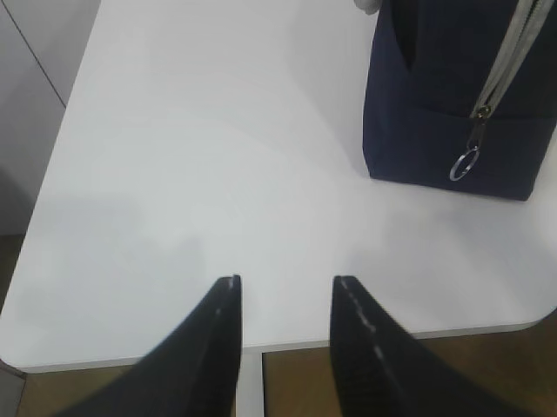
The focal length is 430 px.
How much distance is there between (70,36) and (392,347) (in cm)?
92.5

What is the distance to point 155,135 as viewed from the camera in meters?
0.469

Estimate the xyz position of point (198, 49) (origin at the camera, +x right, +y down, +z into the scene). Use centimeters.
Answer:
(-10.3, -18.7, 55.5)

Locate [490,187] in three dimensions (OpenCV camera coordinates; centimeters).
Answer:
(18.8, -0.6, 38.3)

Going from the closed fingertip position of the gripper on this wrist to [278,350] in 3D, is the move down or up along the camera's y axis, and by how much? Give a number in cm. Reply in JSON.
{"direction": "down", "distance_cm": 9.0}

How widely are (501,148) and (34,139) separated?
1.005 metres

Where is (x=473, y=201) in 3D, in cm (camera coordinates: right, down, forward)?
(17.8, 0.7, 39.2)

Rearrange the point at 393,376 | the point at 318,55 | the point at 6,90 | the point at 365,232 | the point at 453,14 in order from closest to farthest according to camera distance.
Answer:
the point at 393,376
the point at 453,14
the point at 365,232
the point at 318,55
the point at 6,90

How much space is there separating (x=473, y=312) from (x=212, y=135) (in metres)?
0.301

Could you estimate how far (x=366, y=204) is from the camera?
398mm

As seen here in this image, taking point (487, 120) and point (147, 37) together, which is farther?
point (147, 37)

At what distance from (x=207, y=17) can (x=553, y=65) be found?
44.6 cm

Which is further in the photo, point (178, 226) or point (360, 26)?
point (360, 26)

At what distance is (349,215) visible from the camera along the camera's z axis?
15.47 inches

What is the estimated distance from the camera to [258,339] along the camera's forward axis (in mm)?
333

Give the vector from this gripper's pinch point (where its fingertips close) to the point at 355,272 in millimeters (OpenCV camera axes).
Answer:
(63, 34, 240)

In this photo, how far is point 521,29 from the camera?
0.272 meters

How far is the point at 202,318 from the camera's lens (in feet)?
0.301

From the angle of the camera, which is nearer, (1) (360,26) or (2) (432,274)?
(2) (432,274)

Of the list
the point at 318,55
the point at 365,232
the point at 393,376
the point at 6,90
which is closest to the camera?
the point at 393,376

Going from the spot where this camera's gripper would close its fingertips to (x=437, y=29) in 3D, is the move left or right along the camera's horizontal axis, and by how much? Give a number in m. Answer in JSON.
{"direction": "right", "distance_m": 0.104}

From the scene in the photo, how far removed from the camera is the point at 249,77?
0.515 metres

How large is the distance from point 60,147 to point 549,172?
495 millimetres

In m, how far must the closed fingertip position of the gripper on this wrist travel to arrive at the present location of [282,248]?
0.258

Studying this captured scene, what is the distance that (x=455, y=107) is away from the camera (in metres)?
0.327

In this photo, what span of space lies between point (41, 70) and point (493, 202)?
0.874 m

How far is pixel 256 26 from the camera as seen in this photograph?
0.576m
